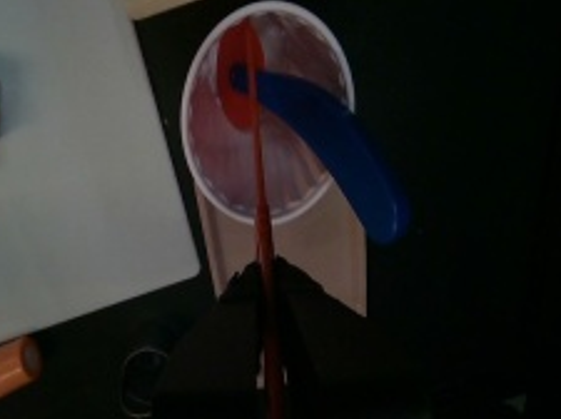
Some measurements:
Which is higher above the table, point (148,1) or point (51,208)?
Point (148,1).

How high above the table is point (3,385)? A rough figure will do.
Roughly 0.03 m.

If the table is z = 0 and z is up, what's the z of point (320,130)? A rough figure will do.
Roughly 0.11 m.

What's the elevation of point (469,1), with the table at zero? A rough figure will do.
Roughly 0.00 m.

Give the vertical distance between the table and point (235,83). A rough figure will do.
Roughly 0.04 m.

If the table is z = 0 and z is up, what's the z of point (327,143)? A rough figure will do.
Roughly 0.12 m.

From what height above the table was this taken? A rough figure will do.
Roughly 0.32 m.

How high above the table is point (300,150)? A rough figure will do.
Roughly 0.07 m.

